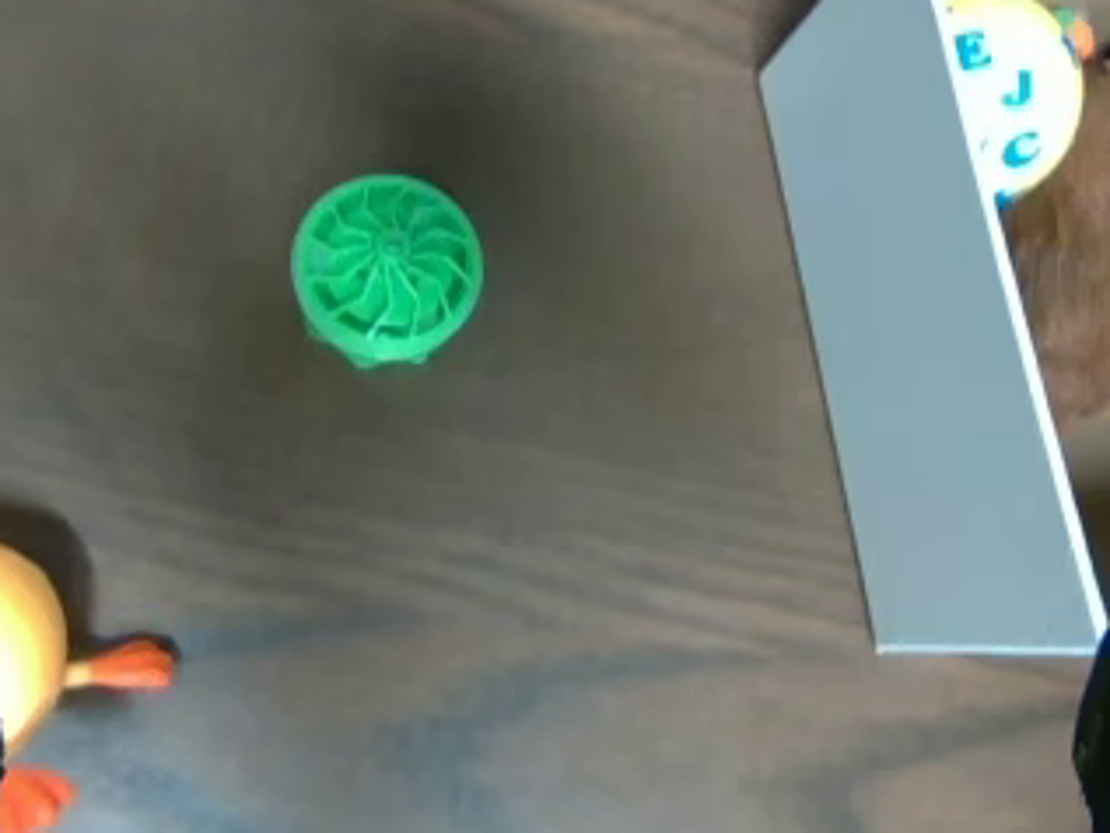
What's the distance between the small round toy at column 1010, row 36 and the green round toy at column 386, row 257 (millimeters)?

172

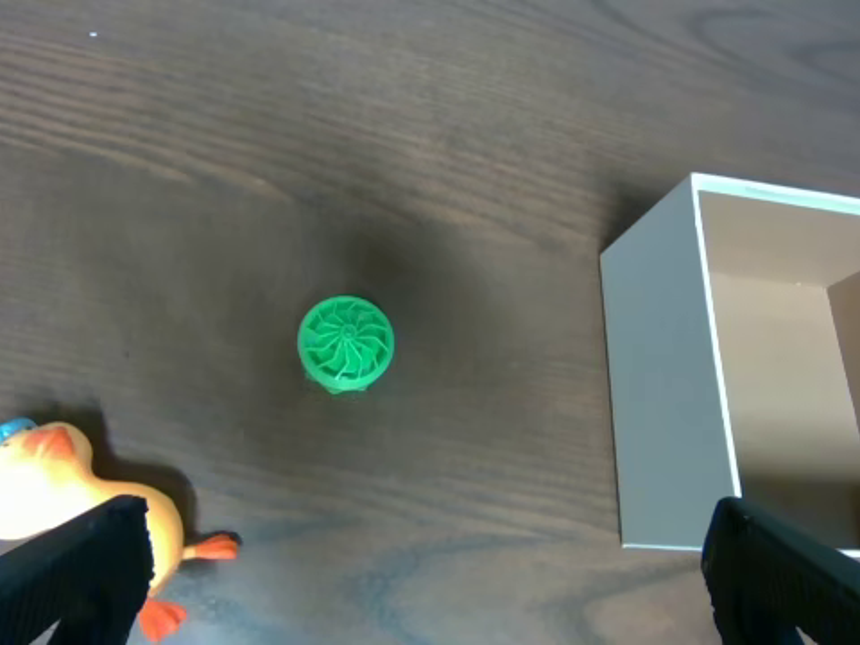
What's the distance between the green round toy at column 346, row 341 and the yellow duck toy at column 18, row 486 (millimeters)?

158

